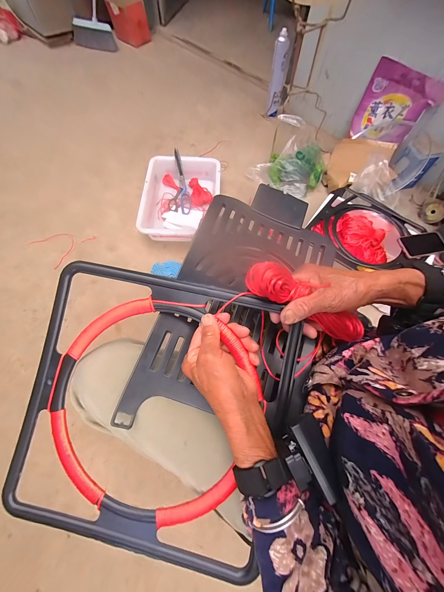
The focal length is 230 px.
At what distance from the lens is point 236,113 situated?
1.38 metres

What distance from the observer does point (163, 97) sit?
142.7 cm

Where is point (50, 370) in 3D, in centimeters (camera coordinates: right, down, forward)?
(-22.9, 10.0, 30.7)

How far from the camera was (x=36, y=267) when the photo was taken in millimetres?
862

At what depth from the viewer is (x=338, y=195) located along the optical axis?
2.864 feet

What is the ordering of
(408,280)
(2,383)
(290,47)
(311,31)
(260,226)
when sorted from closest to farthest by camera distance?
(408,280), (260,226), (2,383), (311,31), (290,47)

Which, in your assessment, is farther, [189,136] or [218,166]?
[189,136]

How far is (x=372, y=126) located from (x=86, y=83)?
1.79 m

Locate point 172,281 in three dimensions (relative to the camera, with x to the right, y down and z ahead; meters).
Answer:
(-0.066, -0.020, 0.308)

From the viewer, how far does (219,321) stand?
0.980 ft

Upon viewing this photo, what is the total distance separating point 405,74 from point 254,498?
1463mm

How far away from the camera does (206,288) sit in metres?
0.31

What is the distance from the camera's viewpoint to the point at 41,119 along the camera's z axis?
1369 mm

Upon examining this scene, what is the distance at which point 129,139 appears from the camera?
1.24 meters

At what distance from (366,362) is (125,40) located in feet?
8.71

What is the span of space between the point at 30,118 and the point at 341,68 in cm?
176.2

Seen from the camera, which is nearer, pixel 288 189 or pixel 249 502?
pixel 249 502

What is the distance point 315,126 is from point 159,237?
119.7 centimetres

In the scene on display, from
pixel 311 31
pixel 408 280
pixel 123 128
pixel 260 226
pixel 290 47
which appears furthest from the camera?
pixel 123 128

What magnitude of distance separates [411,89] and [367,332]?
46.49 inches

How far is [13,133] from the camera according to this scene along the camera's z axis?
1.35 meters

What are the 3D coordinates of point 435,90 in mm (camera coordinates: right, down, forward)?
(834, -801, 896)

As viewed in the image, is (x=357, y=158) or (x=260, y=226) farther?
(x=357, y=158)
